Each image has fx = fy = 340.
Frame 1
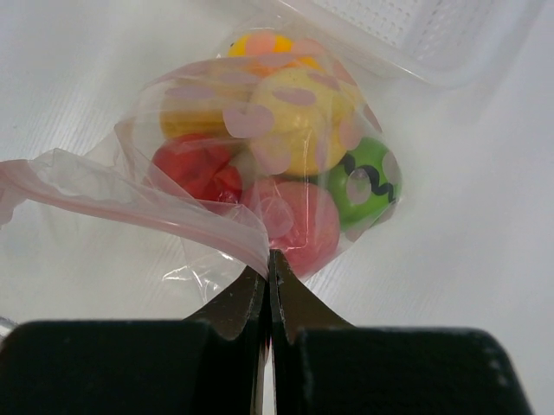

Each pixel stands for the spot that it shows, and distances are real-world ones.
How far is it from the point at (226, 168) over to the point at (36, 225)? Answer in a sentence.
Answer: They're about 8.2 in apart.
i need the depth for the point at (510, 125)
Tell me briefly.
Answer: About 13.8 in.
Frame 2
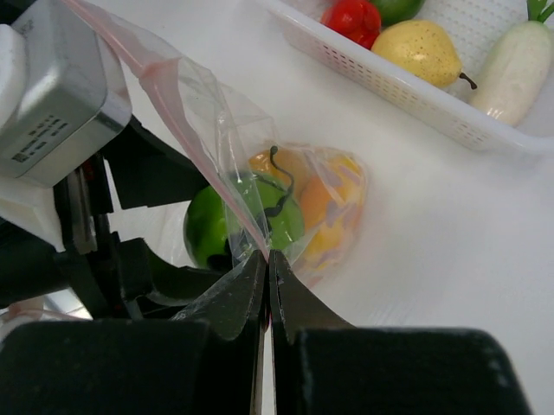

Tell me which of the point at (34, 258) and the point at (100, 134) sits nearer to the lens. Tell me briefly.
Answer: Should be the point at (100, 134).
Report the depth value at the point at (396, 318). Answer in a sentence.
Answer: The camera is 13.4 in from the point at (396, 318).
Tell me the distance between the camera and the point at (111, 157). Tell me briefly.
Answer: Maybe 7.8 in.
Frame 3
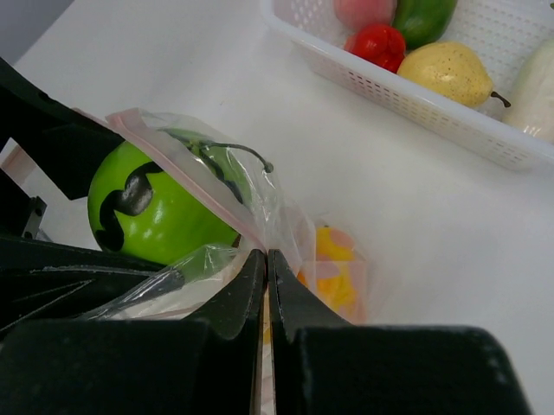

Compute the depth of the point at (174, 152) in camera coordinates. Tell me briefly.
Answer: Roughly 5.8 in.
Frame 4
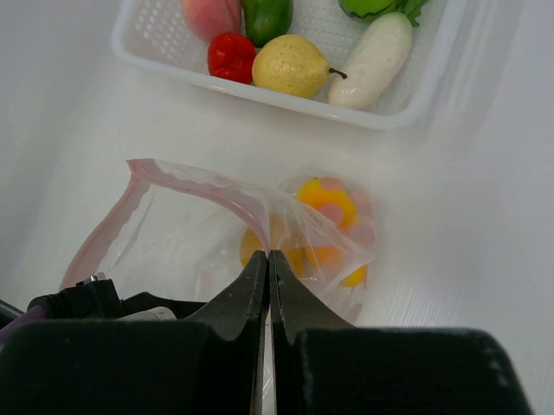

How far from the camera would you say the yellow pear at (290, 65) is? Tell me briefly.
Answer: 14.1 in or so.
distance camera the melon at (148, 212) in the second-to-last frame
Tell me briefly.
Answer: Looks like 5.7 in.
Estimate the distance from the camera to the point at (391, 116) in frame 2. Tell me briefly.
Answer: Estimated at 15.3 in.
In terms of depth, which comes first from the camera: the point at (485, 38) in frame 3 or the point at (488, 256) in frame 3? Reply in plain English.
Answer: The point at (488, 256) in frame 3, by the look of it.
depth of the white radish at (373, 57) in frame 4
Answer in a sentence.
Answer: It's about 14.2 in away.
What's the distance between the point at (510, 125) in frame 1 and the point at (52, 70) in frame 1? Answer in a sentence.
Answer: The distance is about 17.9 in.
